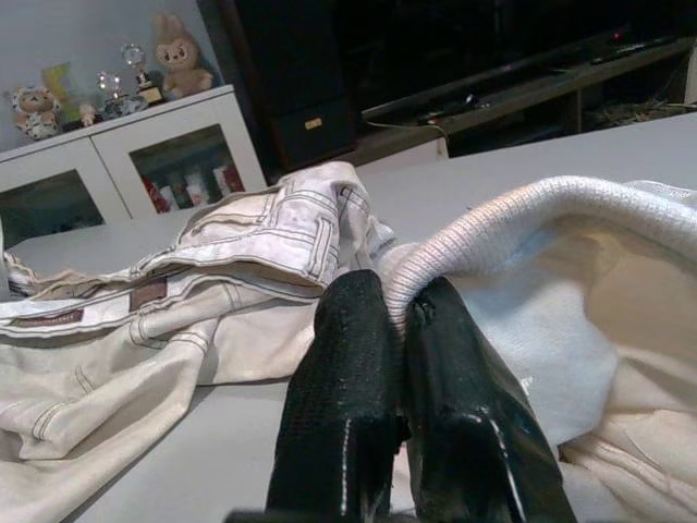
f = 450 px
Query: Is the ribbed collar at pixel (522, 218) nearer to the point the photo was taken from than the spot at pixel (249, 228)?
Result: yes
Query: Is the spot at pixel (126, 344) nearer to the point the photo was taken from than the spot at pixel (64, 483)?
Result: no
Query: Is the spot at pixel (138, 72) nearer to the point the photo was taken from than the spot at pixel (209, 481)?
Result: no
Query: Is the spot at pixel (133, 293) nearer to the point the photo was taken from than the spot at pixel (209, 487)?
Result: no
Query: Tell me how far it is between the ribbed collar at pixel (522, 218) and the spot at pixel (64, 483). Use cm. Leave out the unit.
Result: 30.8
